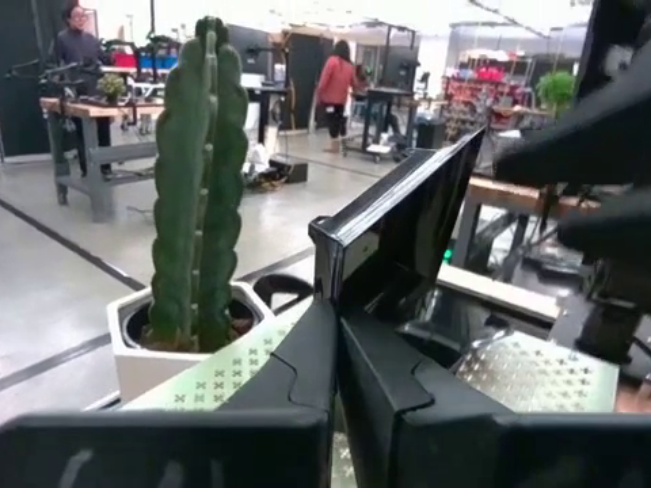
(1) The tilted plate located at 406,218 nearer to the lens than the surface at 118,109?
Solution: Yes
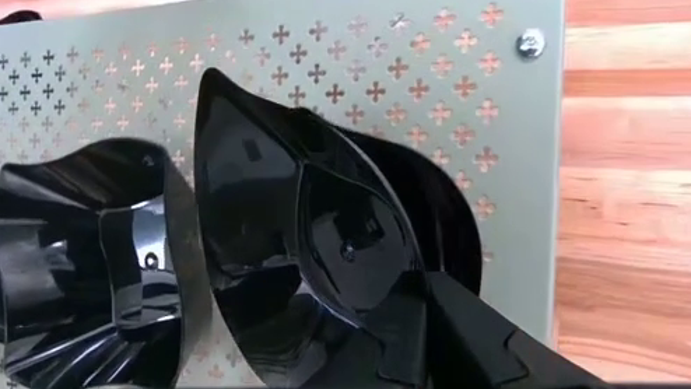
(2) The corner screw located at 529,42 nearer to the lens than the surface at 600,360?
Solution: Yes
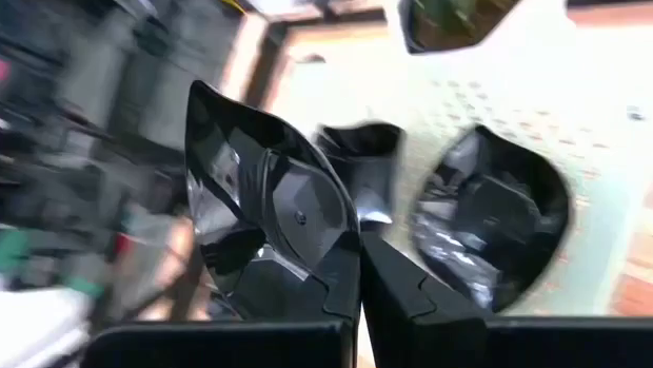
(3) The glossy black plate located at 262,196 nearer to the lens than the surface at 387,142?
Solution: Yes
